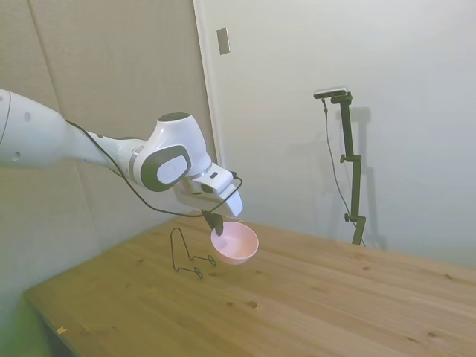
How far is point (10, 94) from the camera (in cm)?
39.6
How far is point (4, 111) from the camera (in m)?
0.378
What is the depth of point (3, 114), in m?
0.376
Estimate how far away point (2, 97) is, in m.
0.385
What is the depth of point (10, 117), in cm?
38.2
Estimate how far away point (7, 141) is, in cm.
38.3
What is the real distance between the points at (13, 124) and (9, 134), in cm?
1.4
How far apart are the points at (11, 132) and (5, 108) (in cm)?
3.2
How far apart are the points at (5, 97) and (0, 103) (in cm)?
1.4
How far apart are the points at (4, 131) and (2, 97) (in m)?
0.046
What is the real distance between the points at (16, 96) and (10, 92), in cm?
0.9
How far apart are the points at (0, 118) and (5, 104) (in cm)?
2.2
